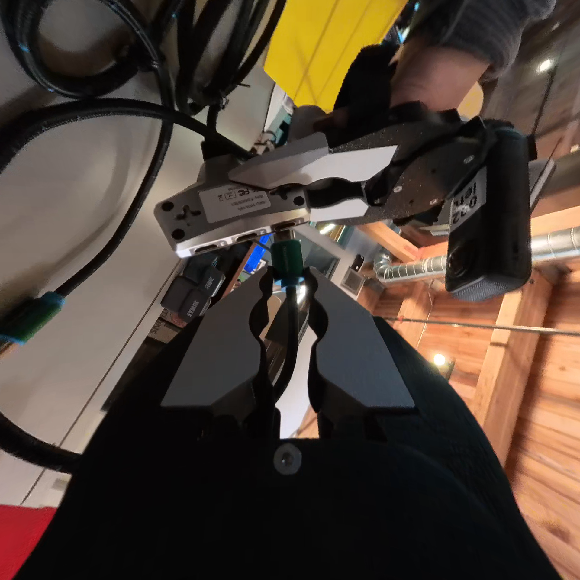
How far is it from the switch @ (232, 213) over to point (85, 42)? Report lengths in inches. A rough figure will do.
3
Work out whether point (468, 273) or point (85, 42) is the more distant one.
point (468, 273)
Which is closest to the camera between point (524, 349) and the switch @ (232, 213)?
switch @ (232, 213)
Quick one: depth of point (123, 341)? Report lengths in inches. A rough figure will do.
16
Check whether the distance from the camera to point (29, 35) exceeds 1.3 inches.
yes
distance from camera to point (578, 38)? Report lengths in inches. A rough figure will do.
132
I'd like to know the distance between point (29, 35) and point (557, 254). Report lengths in inches. A rough figure will do.
103
For this image, determine the depth of point (557, 254). Report lengths in inches. A rough figure will do.
69
